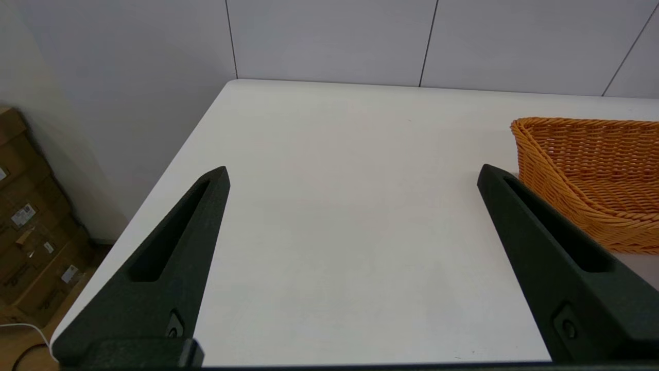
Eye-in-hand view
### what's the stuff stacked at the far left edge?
Those are brown cardboard boxes.

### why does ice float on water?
Ice is less dense than liquid water because water expands when it freezes.

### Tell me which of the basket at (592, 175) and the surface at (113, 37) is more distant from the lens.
the surface at (113, 37)

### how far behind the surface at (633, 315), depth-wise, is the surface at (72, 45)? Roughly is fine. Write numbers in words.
twenty-three inches

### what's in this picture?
A view past two dark gripper fingers of a mostly bare white tabletop, with a brown woven basket on the right, brown cardboard boxes at the left and a pale wall or partition behind.

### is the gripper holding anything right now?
No, the fingers are open with nothing between them.

